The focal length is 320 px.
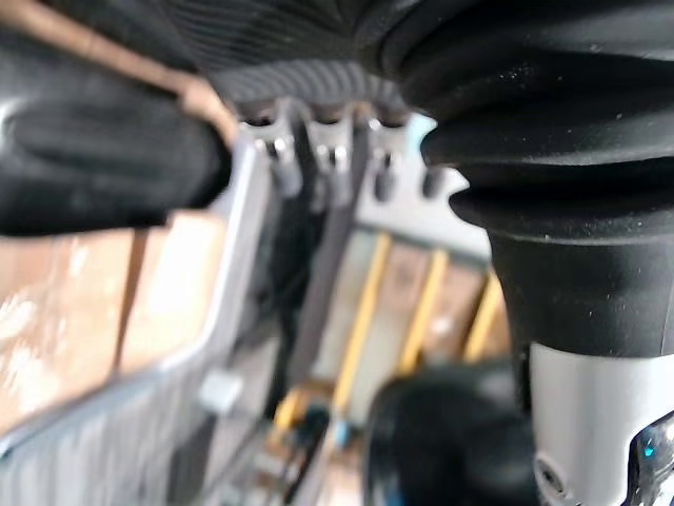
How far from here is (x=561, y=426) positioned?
0.090m

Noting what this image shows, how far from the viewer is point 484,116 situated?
60 millimetres

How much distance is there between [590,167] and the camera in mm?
57

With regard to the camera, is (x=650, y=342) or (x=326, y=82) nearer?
(x=650, y=342)

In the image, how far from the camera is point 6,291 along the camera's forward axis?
0.782ft

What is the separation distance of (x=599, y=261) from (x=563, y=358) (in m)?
0.029

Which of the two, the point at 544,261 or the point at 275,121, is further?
the point at 275,121

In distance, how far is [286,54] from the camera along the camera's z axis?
3.19 inches

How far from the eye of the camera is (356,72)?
88mm

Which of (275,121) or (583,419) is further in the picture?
(275,121)

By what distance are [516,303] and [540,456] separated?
2.66 inches

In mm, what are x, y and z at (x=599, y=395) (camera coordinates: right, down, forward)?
(62, 33, 79)

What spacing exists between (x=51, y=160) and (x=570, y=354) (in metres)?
0.334

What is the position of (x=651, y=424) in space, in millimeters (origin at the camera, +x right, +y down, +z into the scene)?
(79, 42, 83)

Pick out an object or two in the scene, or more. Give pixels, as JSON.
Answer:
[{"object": "bin wall", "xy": [159, 369]}]

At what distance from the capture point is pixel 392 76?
0.239 feet

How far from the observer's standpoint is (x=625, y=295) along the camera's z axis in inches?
2.63

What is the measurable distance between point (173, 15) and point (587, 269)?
0.356ft
